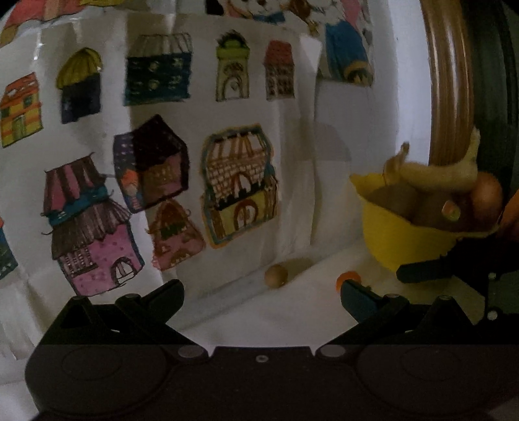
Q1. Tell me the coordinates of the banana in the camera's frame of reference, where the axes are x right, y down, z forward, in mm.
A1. 206, -53, 225

